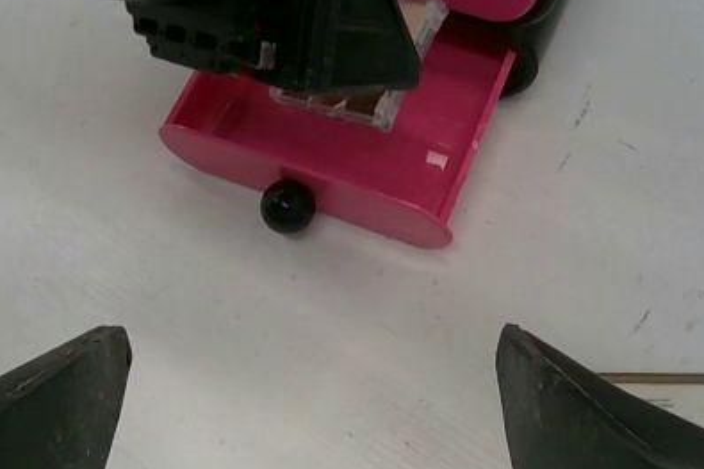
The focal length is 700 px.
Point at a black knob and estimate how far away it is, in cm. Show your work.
Location: (287, 202)
Edges: (261, 207), (314, 207)
Size in pixels = 314 - 261 = 53 px
True size ≈ 2.9 cm
Distance = focal length · true size / size in pixels = 700 · 2.9 / 53 = 38.3 cm
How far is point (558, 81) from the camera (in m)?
0.435
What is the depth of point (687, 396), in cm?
33.7
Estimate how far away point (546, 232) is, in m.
0.392
